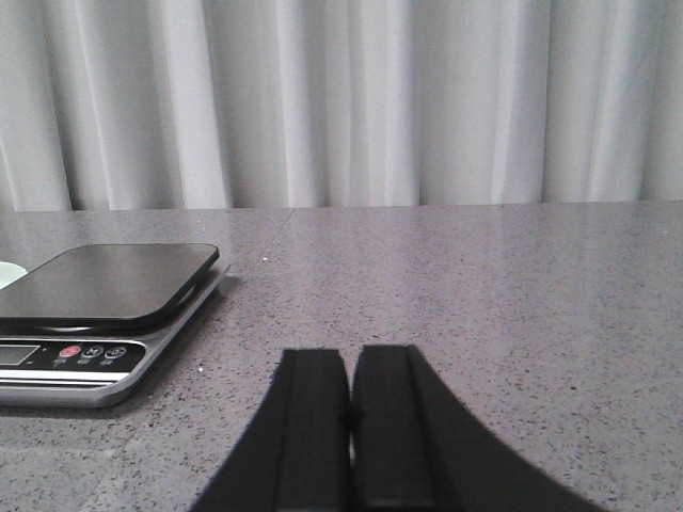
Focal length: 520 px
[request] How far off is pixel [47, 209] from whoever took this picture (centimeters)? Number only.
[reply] 78.2
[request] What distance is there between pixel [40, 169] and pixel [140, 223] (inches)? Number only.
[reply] 7.9
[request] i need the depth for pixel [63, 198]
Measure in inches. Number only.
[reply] 30.8
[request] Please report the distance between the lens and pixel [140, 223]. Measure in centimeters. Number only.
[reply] 69.4
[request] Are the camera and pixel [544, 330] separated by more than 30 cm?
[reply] yes
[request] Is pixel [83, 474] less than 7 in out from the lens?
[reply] no
